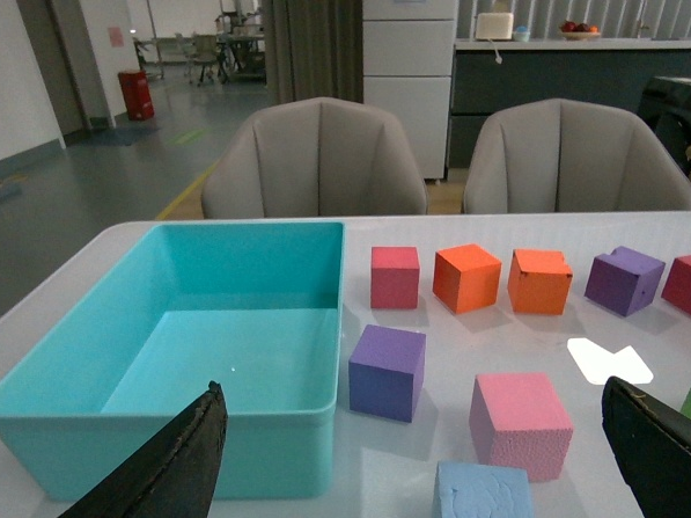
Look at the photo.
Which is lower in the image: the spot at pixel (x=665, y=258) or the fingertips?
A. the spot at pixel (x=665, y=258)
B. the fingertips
B
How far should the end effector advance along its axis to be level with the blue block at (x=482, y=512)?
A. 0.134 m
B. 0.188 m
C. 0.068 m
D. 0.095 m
D
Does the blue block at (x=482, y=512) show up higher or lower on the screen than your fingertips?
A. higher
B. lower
B
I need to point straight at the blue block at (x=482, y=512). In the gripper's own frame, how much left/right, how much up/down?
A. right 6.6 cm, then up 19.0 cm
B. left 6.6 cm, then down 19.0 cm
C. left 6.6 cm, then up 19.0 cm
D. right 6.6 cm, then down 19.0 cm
D
